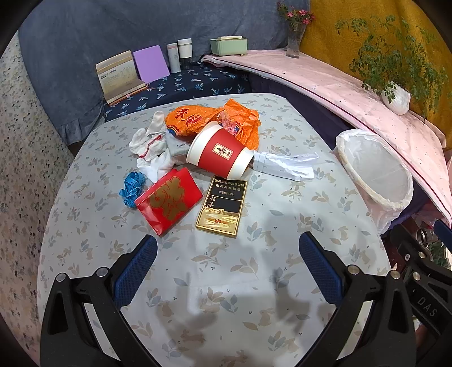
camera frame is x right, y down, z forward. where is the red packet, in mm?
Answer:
[-76, 19, 233]
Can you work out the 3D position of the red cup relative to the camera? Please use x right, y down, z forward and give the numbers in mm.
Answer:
[-16, -47, 250]
